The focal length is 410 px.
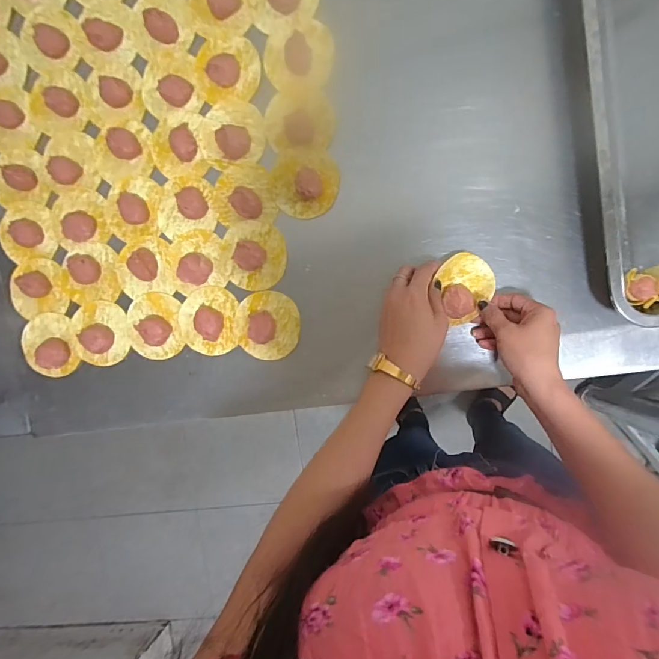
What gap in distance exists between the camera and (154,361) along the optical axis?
53.9 centimetres

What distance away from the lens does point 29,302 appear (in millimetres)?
563

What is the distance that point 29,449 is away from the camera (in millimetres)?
1537

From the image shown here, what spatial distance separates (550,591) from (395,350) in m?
0.239

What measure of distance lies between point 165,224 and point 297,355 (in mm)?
230

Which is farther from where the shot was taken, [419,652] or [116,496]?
[116,496]

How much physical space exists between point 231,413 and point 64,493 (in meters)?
1.415

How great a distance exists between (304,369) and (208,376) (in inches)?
4.91

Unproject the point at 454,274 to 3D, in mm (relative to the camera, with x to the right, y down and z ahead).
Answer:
(145, -61, 462)

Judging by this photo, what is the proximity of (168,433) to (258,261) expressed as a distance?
1124mm

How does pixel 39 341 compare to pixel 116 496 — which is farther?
pixel 116 496

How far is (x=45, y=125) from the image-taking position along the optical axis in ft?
1.840

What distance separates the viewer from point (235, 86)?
51.0cm

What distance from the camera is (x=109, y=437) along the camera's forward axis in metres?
1.489

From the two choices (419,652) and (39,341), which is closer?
(419,652)

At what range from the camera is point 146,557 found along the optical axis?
147.3 centimetres

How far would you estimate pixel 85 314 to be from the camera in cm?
55.8

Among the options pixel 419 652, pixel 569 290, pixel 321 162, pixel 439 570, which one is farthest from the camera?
pixel 321 162

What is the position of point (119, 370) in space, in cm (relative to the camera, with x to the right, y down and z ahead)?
(-26.5, 5.5, 54.1)

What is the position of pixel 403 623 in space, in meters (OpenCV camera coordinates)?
(0.034, 0.136, 0.177)

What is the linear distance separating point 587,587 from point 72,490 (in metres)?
1.781

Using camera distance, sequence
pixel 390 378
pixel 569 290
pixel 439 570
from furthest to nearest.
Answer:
pixel 569 290
pixel 390 378
pixel 439 570

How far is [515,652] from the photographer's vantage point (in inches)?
6.72
